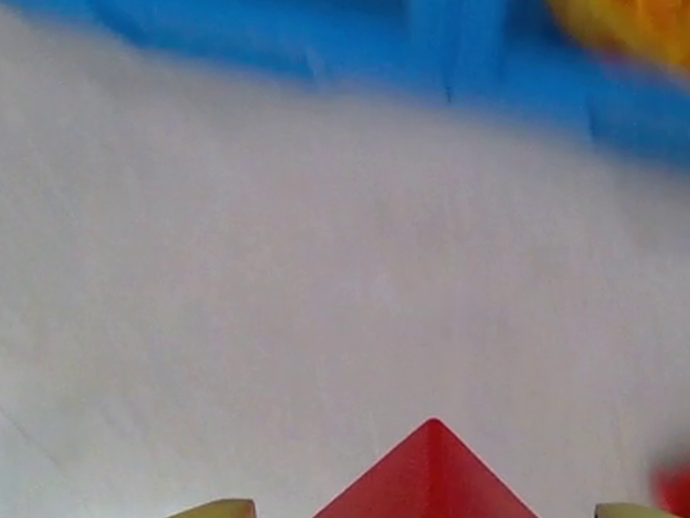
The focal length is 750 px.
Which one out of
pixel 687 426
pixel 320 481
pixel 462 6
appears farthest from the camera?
pixel 320 481

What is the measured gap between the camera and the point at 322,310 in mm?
266

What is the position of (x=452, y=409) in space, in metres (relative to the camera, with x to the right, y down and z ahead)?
(0.037, 0.052, 0.254)

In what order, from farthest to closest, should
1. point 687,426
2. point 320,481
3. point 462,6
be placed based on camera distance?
point 320,481 → point 687,426 → point 462,6

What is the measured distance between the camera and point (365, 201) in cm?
26.7

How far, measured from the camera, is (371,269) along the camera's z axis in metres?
0.26

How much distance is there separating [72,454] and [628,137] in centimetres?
22.1

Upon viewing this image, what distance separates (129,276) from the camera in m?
0.28

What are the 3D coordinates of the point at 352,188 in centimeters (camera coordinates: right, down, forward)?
(0.3, -2.5, 26.8)

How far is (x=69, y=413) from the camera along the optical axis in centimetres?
28.0

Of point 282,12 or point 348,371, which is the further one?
point 348,371

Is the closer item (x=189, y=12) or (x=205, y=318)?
(x=189, y=12)

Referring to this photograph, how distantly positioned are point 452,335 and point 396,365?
2.2cm

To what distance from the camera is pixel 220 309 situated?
27.3 centimetres

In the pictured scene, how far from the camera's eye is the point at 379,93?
0.884 feet

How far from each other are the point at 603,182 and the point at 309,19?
0.12 meters

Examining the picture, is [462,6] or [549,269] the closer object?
[462,6]

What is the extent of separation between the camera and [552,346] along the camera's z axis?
0.25 metres

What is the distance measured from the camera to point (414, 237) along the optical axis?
26.2 cm

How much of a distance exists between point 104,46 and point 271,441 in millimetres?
161

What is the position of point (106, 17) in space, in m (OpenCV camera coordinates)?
(-0.073, -0.075, 0.238)

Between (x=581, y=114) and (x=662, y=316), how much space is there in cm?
8.5
